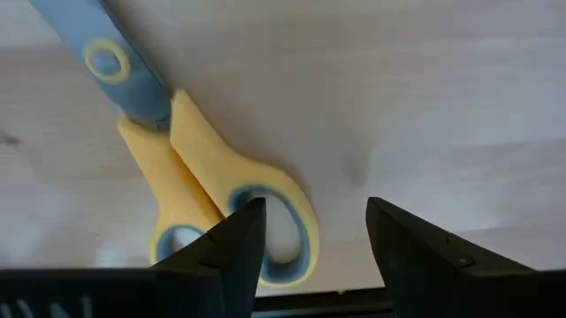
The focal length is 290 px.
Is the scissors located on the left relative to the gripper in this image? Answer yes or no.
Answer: yes
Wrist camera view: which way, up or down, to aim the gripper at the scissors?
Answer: up
